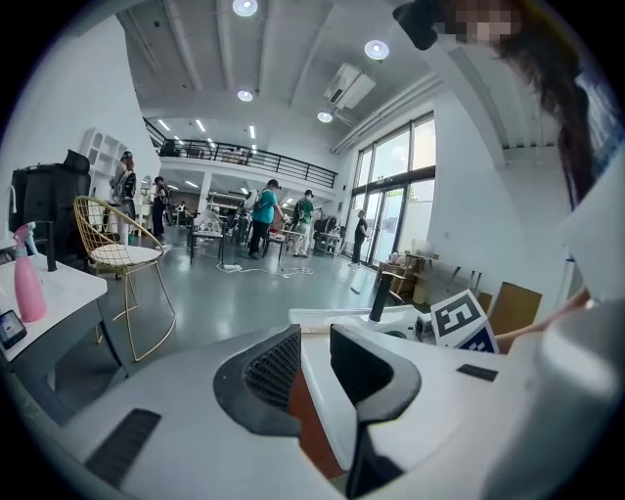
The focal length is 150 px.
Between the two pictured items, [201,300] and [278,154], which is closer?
[201,300]

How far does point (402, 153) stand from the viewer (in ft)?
10.490

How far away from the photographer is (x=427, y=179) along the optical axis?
2526 mm

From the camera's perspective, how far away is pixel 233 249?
3157mm

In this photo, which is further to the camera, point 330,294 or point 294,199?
point 294,199

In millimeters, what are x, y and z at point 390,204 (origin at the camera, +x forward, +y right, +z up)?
(3588, 2083, 1209)

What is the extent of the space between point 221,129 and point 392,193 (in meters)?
7.117

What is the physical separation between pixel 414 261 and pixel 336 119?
5768mm

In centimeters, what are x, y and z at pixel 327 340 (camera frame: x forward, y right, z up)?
(34.8, 3.8, -23.5)

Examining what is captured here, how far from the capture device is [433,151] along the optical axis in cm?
233.3

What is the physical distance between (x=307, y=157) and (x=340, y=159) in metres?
1.471

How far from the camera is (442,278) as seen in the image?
1778 mm

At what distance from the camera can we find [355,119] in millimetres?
4170

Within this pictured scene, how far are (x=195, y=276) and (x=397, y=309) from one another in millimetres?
1980

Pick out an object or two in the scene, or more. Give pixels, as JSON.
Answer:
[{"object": "pink spray bottle", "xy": [26, 286]}]

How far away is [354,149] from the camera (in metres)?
4.893

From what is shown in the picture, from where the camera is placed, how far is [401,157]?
3229 millimetres

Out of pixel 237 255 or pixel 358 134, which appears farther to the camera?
pixel 358 134
